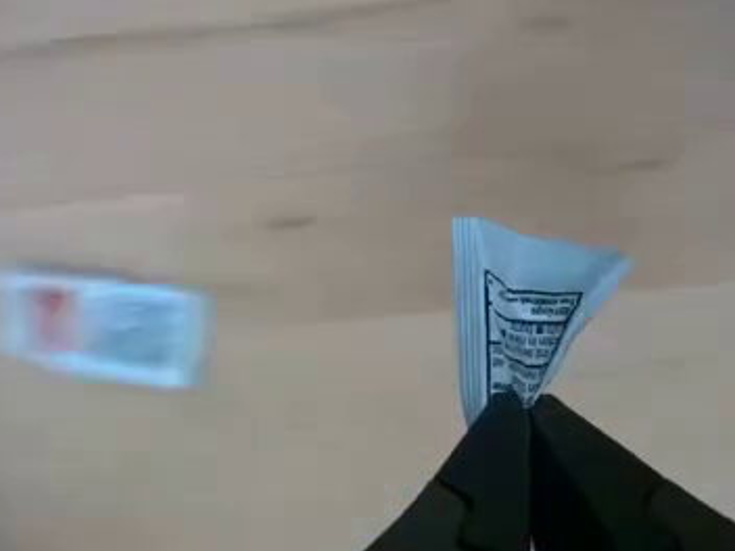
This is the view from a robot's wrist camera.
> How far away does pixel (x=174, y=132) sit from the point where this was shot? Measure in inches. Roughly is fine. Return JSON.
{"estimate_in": 8}
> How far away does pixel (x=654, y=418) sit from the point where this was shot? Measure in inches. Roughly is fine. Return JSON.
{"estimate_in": 8}
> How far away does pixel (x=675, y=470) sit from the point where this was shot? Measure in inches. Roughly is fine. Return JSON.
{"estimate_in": 9}
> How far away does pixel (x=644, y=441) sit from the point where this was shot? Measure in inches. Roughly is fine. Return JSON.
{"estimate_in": 9}
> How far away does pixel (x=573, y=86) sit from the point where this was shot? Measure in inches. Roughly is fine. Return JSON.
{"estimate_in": 8}
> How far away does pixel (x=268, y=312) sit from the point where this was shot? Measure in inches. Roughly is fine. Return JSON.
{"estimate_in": 9}
